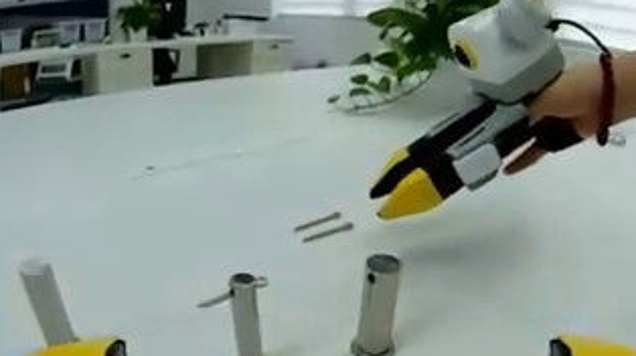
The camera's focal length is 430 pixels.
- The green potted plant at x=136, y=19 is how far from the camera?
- 304.7 cm
